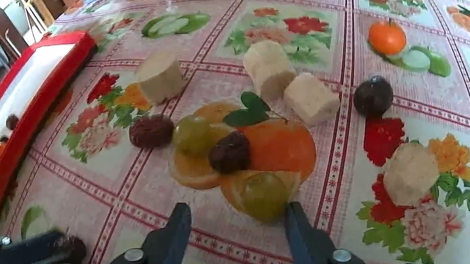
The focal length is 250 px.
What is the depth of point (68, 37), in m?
0.248
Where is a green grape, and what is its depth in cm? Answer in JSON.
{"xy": [264, 192], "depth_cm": 12.0}
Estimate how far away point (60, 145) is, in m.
0.182
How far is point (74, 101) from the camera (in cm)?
21.0
